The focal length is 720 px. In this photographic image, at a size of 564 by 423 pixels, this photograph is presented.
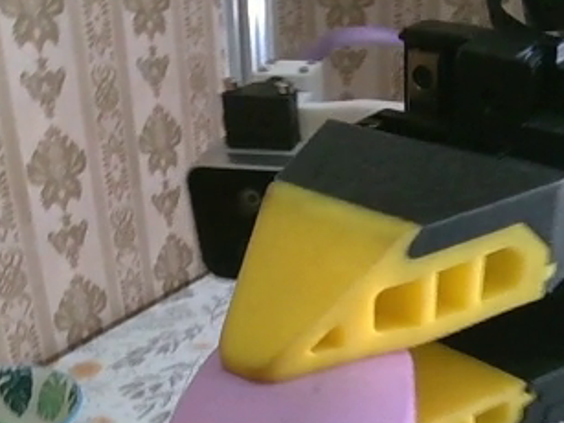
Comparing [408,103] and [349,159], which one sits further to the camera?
[408,103]

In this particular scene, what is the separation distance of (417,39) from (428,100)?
0.047 feet

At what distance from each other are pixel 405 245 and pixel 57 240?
573 millimetres

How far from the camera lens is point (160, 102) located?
2.479 ft

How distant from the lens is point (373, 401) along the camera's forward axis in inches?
4.65

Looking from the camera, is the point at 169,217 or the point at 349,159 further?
the point at 169,217

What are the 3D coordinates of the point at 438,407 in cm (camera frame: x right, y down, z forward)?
(3.4, 4.2, 14.9)

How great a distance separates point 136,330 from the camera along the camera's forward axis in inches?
27.08

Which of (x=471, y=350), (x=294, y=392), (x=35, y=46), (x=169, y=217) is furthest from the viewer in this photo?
(x=169, y=217)

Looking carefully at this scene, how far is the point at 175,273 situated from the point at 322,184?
0.678 meters

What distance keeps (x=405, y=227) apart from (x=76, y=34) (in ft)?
1.923

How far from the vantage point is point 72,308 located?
67.0 cm

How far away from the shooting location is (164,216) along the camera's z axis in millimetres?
776

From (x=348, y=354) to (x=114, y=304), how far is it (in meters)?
0.624

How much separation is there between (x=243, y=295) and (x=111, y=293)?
60.7 centimetres

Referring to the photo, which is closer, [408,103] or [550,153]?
[550,153]

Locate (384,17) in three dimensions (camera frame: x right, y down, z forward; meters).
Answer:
(0.108, -0.201, 0.777)

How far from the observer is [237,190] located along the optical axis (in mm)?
224

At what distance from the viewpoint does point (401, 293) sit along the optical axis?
131 mm

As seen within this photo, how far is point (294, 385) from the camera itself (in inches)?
4.85

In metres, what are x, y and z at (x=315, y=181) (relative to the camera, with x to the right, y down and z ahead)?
(0.006, -0.006, 0.140)

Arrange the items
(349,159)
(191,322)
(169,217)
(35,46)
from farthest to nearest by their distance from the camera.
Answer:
(169,217)
(191,322)
(35,46)
(349,159)

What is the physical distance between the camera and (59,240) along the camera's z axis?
0.652m
